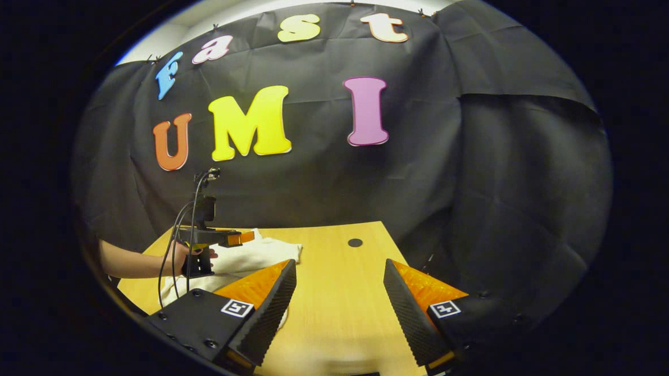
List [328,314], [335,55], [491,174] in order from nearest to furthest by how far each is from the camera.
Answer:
[328,314] < [491,174] < [335,55]

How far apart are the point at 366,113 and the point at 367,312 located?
28.58 inches

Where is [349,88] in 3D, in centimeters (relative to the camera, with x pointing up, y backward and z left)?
(43.5, -60.3, -5.2)

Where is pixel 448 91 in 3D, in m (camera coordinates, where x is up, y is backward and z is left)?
(0.483, -0.571, -0.492)

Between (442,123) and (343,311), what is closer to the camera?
(343,311)

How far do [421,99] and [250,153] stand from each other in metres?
0.751

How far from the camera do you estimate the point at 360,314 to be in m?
0.326

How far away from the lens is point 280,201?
2.421 feet

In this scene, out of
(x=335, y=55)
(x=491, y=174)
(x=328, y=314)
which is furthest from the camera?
(x=335, y=55)

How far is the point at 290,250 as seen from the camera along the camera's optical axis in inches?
23.22

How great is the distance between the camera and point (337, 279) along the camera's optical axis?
458mm

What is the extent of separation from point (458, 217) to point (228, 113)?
43.53 inches

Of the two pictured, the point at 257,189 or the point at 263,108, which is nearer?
the point at 263,108

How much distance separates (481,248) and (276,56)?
3.990ft

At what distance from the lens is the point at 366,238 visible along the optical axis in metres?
0.658

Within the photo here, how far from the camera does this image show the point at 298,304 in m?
0.363

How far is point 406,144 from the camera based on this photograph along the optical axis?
68.2 cm

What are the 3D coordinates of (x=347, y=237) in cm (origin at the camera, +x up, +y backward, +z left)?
(-21.7, -67.5, -4.8)

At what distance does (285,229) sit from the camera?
2.481 feet

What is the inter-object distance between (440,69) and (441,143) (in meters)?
0.408

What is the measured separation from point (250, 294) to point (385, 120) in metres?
0.720

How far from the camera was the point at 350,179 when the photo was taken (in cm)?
72.4

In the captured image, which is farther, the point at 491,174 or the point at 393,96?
the point at 393,96
